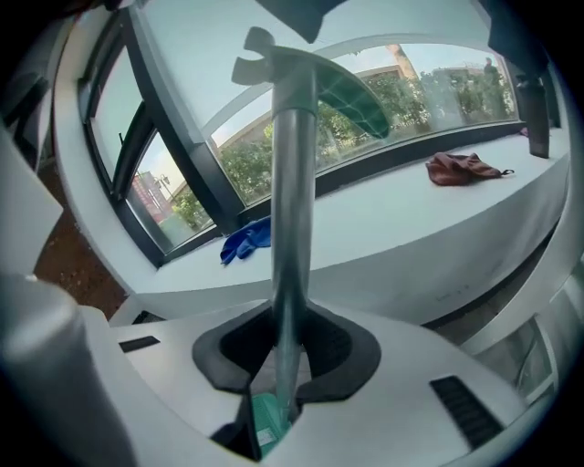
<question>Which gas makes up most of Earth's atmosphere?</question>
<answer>Nitrogen</answer>
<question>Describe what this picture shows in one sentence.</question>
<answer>A wide-angle view shows a robot gripper with dark jaws around a long metal tool, in front of a white window ledge with a blue item and a brown item on it and greenery outside.</answer>
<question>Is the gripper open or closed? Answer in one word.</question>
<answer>Closed</answer>
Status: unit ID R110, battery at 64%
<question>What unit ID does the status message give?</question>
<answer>R110</answer>
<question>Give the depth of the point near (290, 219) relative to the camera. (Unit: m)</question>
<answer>It's roughly 0.063 metres from the lens.</answer>
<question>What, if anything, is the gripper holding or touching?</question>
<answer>It is holding a metal tool with a long shaft and a hammer-like head.</answer>
